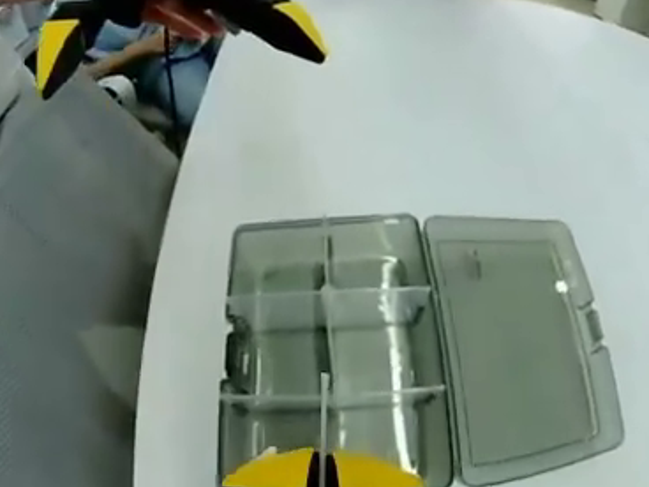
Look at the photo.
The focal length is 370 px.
Operator: Depth of the box located at column 330, row 336 from the viewer?
Options: 23.3 cm | 15.6 cm
Robot: 23.3 cm
Operator: Which one is more in the foreground, the point at column 544, row 313 or the point at column 505, row 83?
Options: the point at column 505, row 83 | the point at column 544, row 313
Robot: the point at column 544, row 313
Operator: What's the as-the-crow-flies distance from the box located at column 330, row 336 to the point at column 417, row 360?
Options: 5.7 cm | 10.8 cm | 20.3 cm | 38.2 cm
Robot: 5.7 cm
Operator: The point at column 351, row 191 — depth?
Options: 8.6 cm | 30.3 cm | 16.1 cm | 4.6 cm
Robot: 30.3 cm
